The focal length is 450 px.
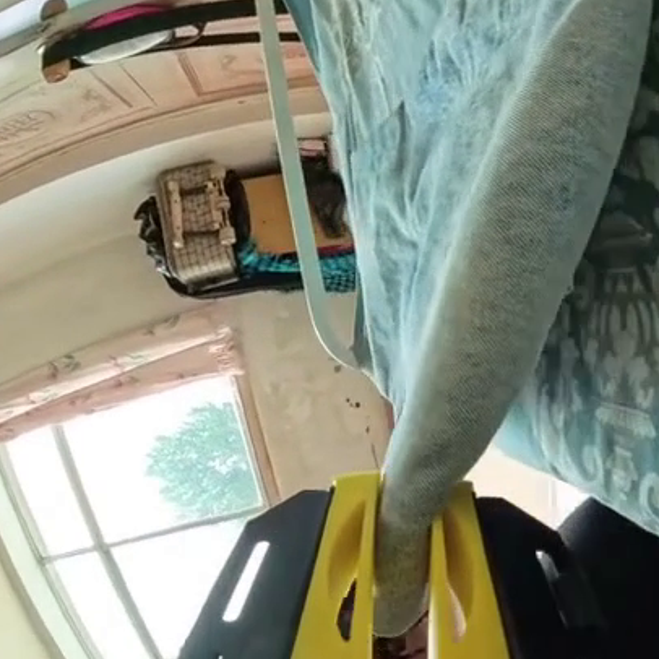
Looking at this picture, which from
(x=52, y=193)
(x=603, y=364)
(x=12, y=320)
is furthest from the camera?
(x=12, y=320)

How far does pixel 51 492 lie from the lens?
352.0cm

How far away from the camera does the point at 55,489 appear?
3521 millimetres

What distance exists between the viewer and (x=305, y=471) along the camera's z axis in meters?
3.547

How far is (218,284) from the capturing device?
2735mm

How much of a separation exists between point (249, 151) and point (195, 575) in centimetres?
344.5

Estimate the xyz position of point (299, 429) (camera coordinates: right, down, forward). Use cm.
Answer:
(-24.3, 76.3, 352.3)

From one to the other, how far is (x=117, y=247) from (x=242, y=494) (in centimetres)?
218.2

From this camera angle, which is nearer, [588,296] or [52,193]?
[588,296]

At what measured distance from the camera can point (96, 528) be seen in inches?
139.67

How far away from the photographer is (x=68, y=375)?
10.519ft

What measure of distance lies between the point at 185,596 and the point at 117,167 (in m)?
3.569

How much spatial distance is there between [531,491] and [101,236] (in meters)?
3.141

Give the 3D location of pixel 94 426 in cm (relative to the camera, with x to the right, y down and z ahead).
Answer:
(-195.8, 66.2, 351.3)

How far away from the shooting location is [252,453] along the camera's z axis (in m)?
3.562

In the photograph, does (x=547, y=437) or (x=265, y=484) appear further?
(x=265, y=484)

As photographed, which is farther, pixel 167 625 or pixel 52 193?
pixel 167 625

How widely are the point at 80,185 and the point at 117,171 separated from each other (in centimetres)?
22.4

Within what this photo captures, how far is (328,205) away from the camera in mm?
2650

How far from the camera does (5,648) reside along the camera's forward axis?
2712 mm

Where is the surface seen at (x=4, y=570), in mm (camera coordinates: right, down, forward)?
(-3056, 1823, 3178)

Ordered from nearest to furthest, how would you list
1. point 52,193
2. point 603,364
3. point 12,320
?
1. point 603,364
2. point 52,193
3. point 12,320

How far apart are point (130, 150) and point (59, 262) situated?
5.103 feet
